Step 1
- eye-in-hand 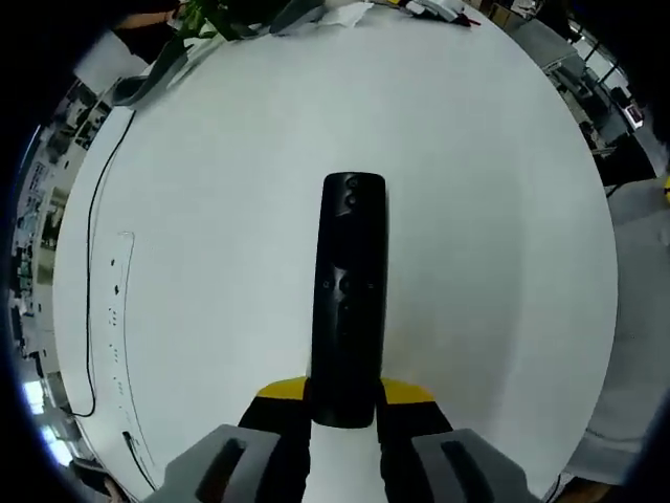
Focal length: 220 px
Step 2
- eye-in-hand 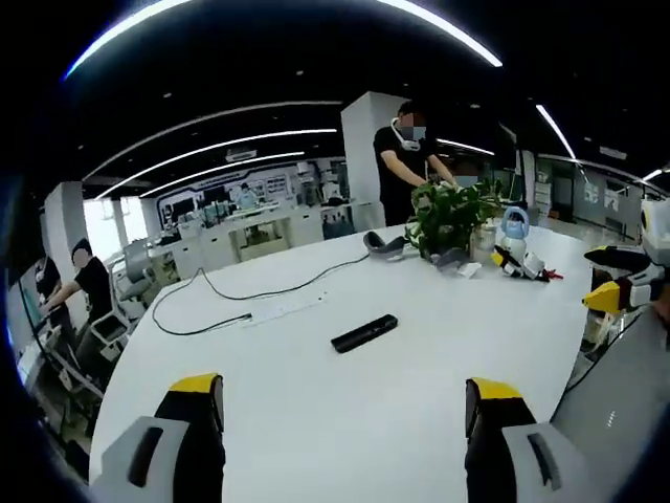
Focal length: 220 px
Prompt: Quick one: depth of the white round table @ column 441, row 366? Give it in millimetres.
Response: 329 mm

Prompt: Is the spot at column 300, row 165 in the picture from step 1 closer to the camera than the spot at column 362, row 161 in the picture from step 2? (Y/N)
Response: Y

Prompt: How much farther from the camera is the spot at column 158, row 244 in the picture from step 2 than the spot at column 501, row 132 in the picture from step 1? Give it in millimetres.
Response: 2198 mm

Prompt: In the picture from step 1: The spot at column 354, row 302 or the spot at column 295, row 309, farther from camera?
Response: The spot at column 295, row 309

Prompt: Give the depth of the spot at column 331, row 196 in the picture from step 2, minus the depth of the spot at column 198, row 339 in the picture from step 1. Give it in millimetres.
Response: 2914 mm

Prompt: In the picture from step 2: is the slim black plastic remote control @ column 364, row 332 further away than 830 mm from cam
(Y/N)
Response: N

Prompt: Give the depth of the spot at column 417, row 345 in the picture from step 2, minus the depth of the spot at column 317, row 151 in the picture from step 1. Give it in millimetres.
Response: 251 mm

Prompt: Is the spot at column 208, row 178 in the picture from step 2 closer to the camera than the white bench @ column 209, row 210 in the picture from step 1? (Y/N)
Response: N

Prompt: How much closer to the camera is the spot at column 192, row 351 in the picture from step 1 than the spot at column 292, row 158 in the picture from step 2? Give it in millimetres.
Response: 4488 mm

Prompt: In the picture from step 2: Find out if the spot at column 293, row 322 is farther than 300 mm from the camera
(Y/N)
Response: Y

